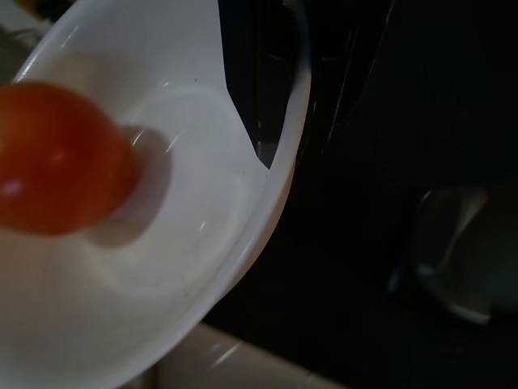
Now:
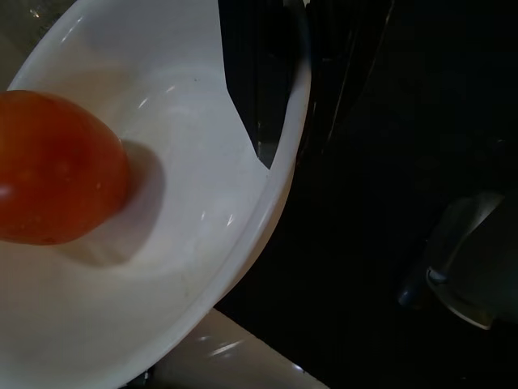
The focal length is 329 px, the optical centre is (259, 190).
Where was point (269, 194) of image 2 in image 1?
moved
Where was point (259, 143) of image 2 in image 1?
on the gripper
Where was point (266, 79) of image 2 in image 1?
on the gripper
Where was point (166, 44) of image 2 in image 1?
out of view
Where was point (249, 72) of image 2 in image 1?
on the gripper
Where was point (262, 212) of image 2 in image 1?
moved
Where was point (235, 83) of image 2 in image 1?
on the gripper
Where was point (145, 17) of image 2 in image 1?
out of view
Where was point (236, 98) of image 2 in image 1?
on the gripper
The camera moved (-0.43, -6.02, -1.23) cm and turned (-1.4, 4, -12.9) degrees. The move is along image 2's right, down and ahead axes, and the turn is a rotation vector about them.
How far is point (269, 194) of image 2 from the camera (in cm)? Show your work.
Match in image 1: it moved, so can't triangulate
Estimated depth ≈ 7.2 cm
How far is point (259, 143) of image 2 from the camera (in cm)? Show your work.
Match in image 1: it moves with the camera, so can't triangulate
Estimated depth ≈ 8.1 cm
